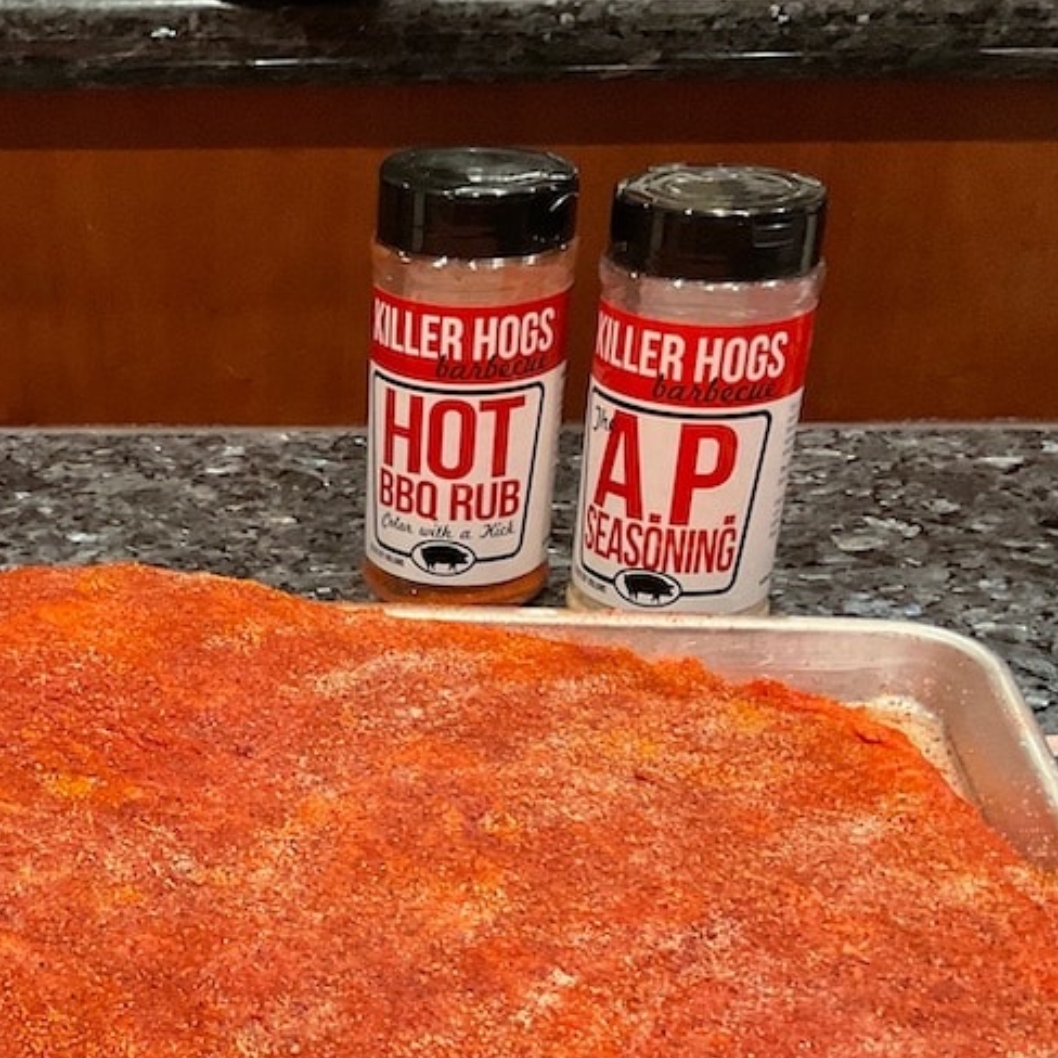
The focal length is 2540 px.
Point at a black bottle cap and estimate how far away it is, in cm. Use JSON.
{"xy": [718, 224], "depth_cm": 81.4}
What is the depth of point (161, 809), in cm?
73.5
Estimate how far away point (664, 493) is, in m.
0.878
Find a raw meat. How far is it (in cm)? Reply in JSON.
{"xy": [263, 1009], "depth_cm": 67.0}
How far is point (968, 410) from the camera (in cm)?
111.5
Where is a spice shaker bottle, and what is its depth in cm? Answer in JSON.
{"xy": [465, 373], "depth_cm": 87.6}
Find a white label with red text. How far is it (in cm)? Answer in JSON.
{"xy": [686, 460], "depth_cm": 87.0}
